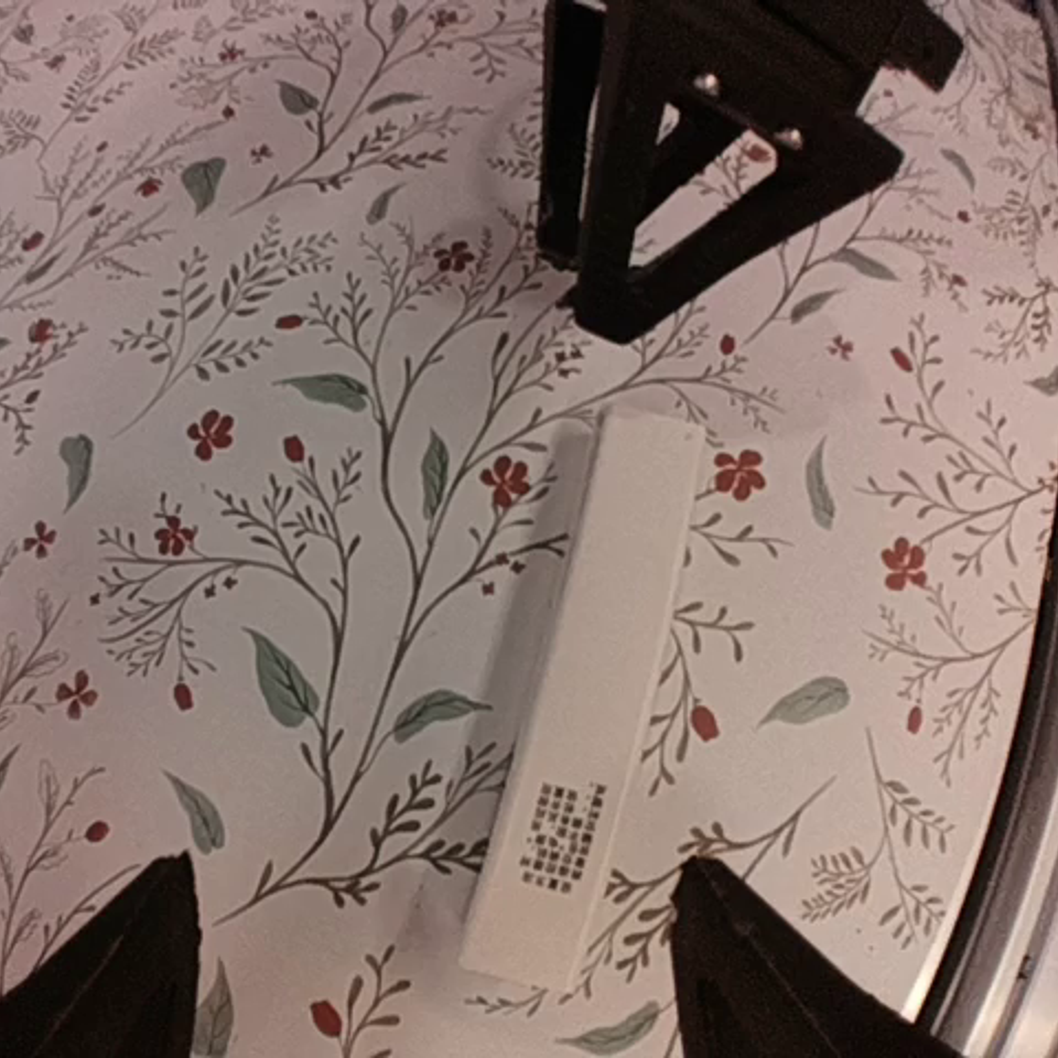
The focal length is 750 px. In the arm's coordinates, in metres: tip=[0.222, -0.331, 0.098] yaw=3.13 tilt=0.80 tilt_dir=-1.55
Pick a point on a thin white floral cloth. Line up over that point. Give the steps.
Thin white floral cloth: at (168, 395)
Spot straight below the gripper: (453, 843)
Offset right in the image ≈ -0.095 m
Offset up in the image ≈ 0.140 m
Image right, in the arm's axes = (cos(yaw), sin(yaw)) = (cos(3.13), sin(3.13)) = (-1.000, 0.012)
Image up, in the arm's axes = (-sin(yaw), cos(yaw)) = (-0.012, -1.000)
Move = offset right × image right + offset up × image up = -0.095 × (-1.000, 0.012) + 0.140 × (-0.012, -1.000) = (0.093, -0.141) m
Goal = tip + move = (0.222, -0.331) + (0.093, -0.141) = (0.315, -0.472) m
Distance to move = √(0.093² + (-0.141)²) = 0.169 m
Lined up before the move (within 0.02 m)? 0.169 ≥ 0.02, so no
